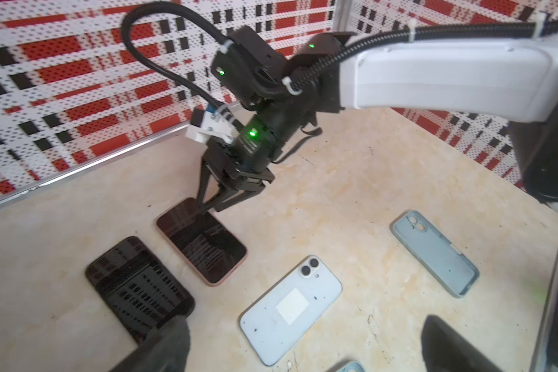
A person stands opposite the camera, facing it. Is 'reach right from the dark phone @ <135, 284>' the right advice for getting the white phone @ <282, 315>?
No.
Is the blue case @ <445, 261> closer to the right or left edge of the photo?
Right.
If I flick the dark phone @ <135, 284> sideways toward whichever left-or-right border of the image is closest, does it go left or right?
Left.
